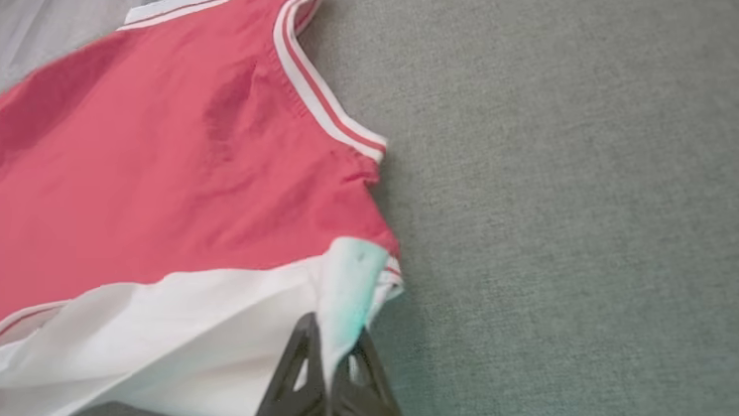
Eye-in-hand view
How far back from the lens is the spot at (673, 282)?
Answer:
16.6 centimetres
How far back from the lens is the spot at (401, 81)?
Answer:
25.2 centimetres
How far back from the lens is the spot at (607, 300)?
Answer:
16.9 centimetres
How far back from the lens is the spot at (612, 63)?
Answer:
22.0 centimetres
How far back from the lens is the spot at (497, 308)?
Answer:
17.9 centimetres
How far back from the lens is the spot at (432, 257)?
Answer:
19.6 centimetres
